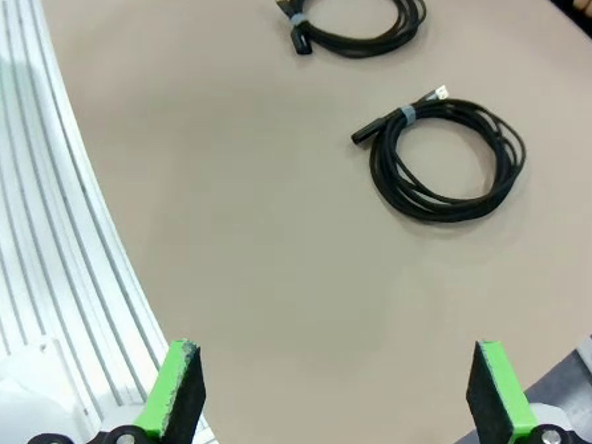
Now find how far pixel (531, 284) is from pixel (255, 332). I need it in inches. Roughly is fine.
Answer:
Roughly 9 inches.
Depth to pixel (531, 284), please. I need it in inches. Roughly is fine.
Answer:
Roughly 15 inches.
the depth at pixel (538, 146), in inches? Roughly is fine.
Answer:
Roughly 17 inches.
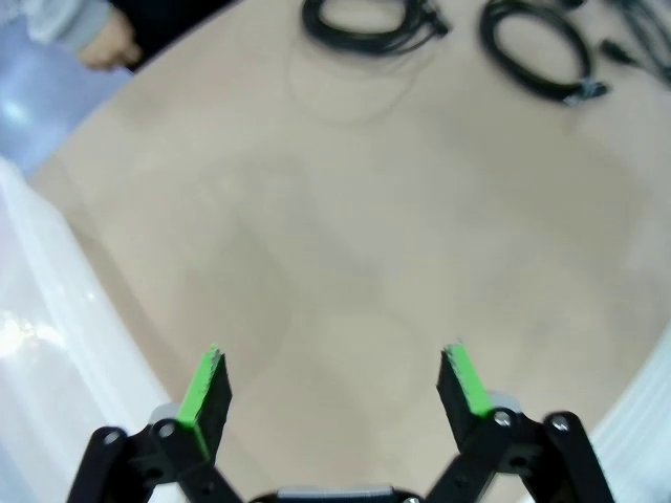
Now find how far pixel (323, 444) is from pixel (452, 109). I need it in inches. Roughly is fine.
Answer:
Roughly 13 inches.
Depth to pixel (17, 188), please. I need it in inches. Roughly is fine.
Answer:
Roughly 8 inches.
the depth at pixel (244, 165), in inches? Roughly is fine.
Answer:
Roughly 13 inches.
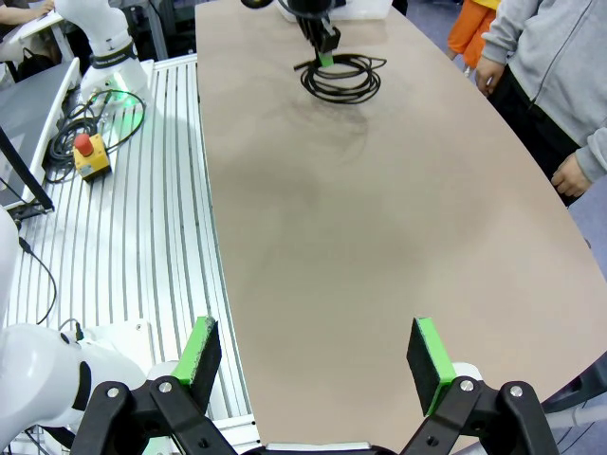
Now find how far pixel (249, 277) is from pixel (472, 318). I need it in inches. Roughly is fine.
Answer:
Roughly 11 inches.
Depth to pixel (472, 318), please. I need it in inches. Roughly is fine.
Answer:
Roughly 16 inches.
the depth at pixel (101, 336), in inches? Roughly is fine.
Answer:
Roughly 19 inches.
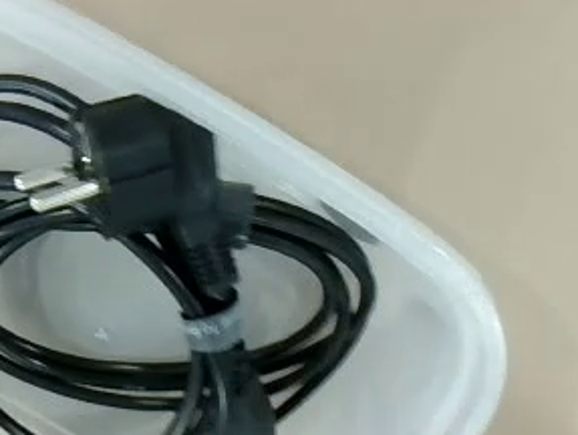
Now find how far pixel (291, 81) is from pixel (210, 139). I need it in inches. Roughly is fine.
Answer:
Roughly 4 inches.
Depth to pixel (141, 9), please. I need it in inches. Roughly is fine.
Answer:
Roughly 11 inches.
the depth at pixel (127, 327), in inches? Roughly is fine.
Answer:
Roughly 12 inches.
